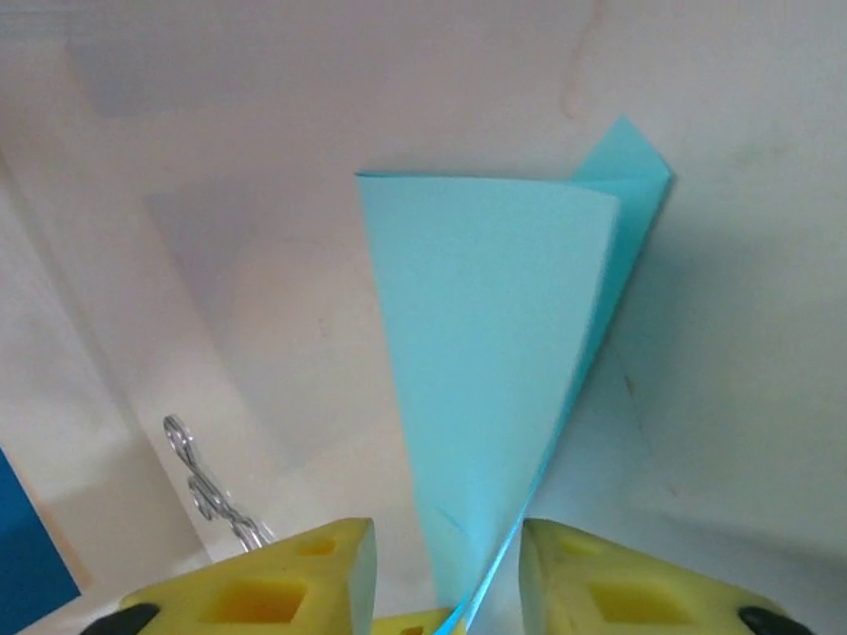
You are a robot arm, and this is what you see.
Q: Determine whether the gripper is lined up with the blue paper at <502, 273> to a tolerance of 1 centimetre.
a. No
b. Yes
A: a
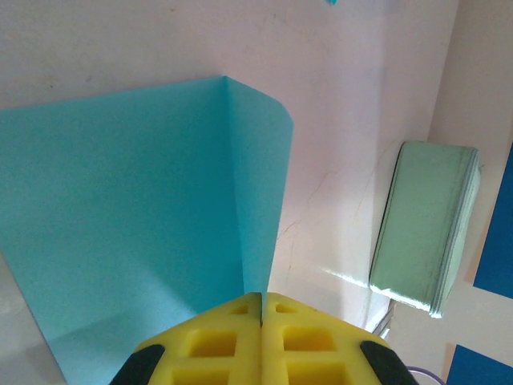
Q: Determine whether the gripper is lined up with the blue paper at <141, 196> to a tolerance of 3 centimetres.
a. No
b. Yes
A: a
